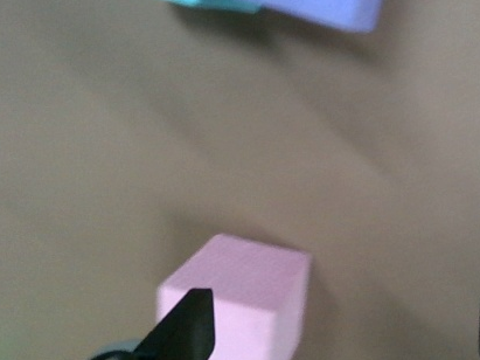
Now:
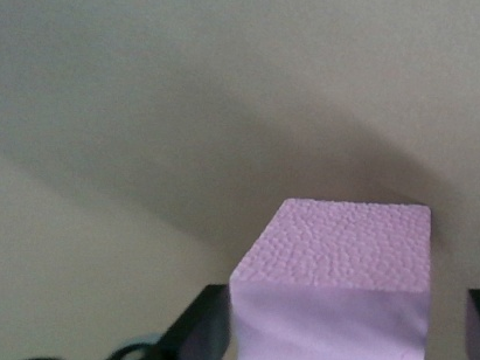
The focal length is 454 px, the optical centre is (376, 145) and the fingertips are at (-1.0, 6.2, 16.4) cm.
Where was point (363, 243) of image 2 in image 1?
[253, 274]
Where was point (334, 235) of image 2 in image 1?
[237, 266]
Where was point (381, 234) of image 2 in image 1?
[268, 268]
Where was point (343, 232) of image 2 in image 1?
[244, 264]
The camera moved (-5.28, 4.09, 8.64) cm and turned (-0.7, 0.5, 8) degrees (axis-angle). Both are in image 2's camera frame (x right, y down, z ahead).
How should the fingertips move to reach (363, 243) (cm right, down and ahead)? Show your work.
Match in image 1: (253, 274)
Lens distortion: small
Without the rotation = (253, 274) rotated by (0.7, -0.5, -8) degrees = (268, 284)
Parallax in x = 268 - 363 = -95 px
Pixels from centre = 268 - 376 = -108 px
Depth = (focal length * move right - pixels from centre * move ahead) / parallax = (454 * (-5.28) - (-108) * 8.64) / (-95) = (-2397.12 - (-933.12)) / (-95) = -1464 / (-95) = 15.4 cm
Right of the camera = (x - centre x) * depth / focal length = (363 - 376) * 15.4 / 454 = -0.4 cm
Down from the camera = (y - centre y) * depth / focal length = (243 - 145) * 15.4 / 454 = 3.3 cm
From the fingertips = (right, down, depth) - fingertips = (-0.4, 3.3, 15.4) - (-1.0, 6.2, 16.4) = (0.6, -2.9, -1.0) cm
Would closing now pinch that exact spot? no
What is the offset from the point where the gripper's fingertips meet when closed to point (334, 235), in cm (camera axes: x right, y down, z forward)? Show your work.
Match in image 1: (237, 266)
Lens distortion: small
Without the rotation = (237, 266) rotated by (0.7, -0.5, -8) degrees = (251, 279)
Parallax in x = 251 - 334 = -83 px
Pixels from centre = 251 - 376 = -125 px
Depth = (focal length * move right - pixels from centre * move ahead) / parallax = (454 * (-5.28) - (-125) * 8.64) / (-83) = (-2397.12 - (-1080)) / (-83) = -1317.12 / (-83) = 15.9 cm
Right of the camera = (x - centre x) * depth / focal length = (334 - 376) * 15.9 / 454 = -1.5 cm
Down from the camera = (y - centre y) * depth / focal length = (235 - 145) * 15.9 / 454 = 3.2 cm
From the fingertips = (right, down, depth) - fingertips = (-1.5, 3.2, 15.9) - (-1.0, 6.2, 16.4) = (-0.5, -3.0, -0.5) cm
Would closing now pinch that exact spot? no
